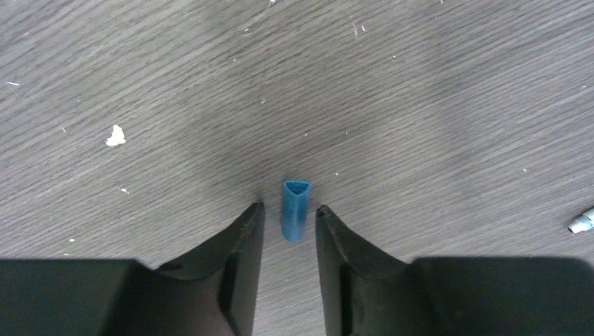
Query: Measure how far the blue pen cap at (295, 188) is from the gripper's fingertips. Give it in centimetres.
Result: My estimate: 1.3 cm.
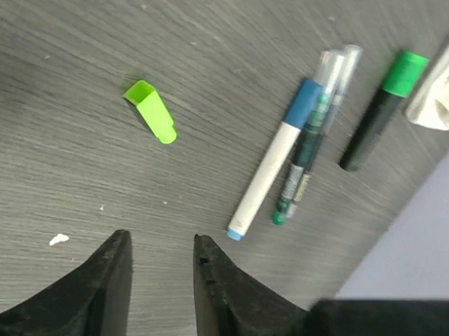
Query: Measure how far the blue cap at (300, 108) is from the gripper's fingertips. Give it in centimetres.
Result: My estimate: 16.7 cm.
